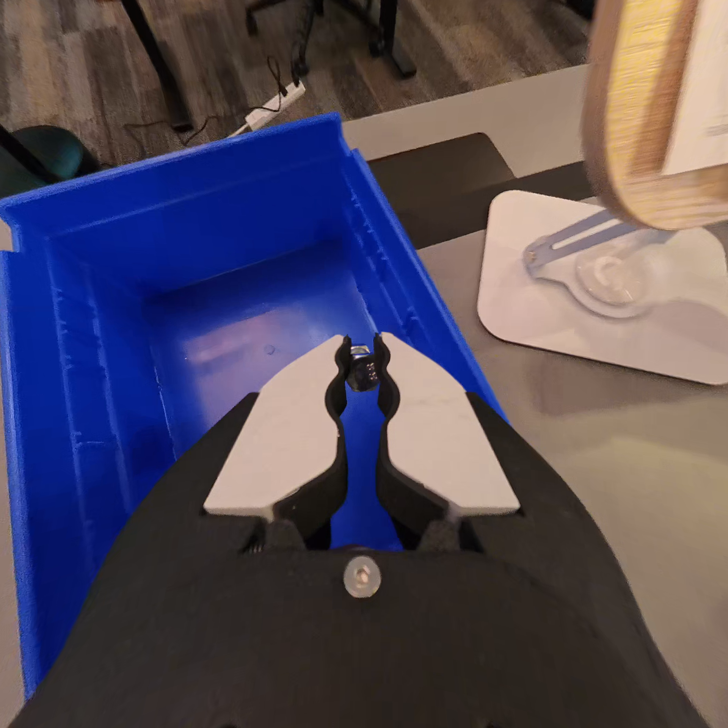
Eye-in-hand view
The surface at column 654, row 293 is at a depth of 0.278m.
As far as I can tell, the surface at column 74, row 107 is 1.326m from the camera.
Measured from the camera, the surface at column 456, row 60 is 1.482m away.
distance from the surface at column 456, row 60 to the surface at column 608, row 337 is roughly 1.906m
In camera coordinates, the surface at column 608, row 337 has a depth of 0.266m.
The camera sees the surface at column 104, row 323 at a depth of 0.214m.
